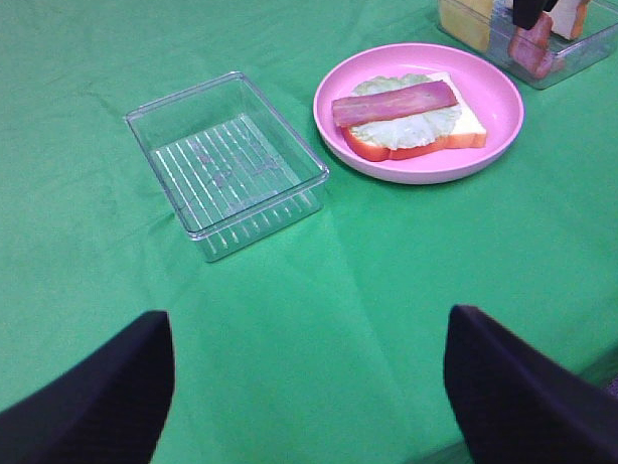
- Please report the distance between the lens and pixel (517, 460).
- 8.8 centimetres
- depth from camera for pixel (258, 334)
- 39.3 centimetres
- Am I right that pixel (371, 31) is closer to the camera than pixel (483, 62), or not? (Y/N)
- N
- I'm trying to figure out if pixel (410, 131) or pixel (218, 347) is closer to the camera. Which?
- pixel (218, 347)
